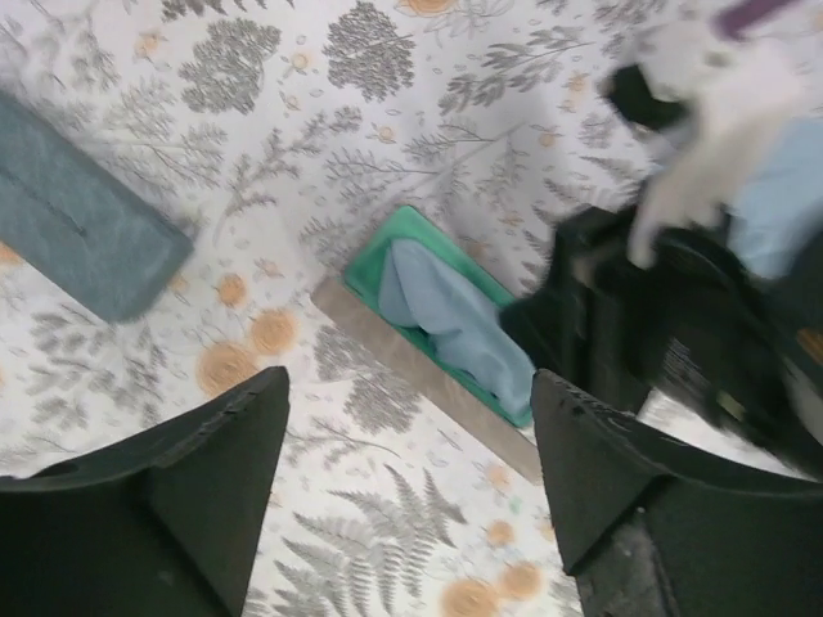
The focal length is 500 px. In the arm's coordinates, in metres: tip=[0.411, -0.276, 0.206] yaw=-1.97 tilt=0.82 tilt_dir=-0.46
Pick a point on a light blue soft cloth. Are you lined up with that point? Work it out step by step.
Light blue soft cloth: pixel (427, 296)
Where the gripper would land if it went straight down: (391, 328)
Gap right in the picture ≈ 0.022 m
Gap up in the picture ≈ 0.022 m
Picture right, in the arm's axes = (cos(yaw), sin(yaw)) = (cos(-1.97), sin(-1.97)) = (-0.389, -0.921)
Picture up, in the arm's axes = (-sin(yaw), cos(yaw)) = (0.921, -0.389)
Move = gap right × picture right + gap up × picture up = 0.022 × (-0.389, -0.921) + 0.022 × (0.921, -0.389) = (0.012, -0.029) m
Target = tip + move = (0.411, -0.276) + (0.012, -0.029) = (0.423, -0.305) m
Distance to move = √(0.012² + (-0.029)²) = 0.031 m
Lined up (within 0.02 m)? 0.031 ≥ 0.02, so no
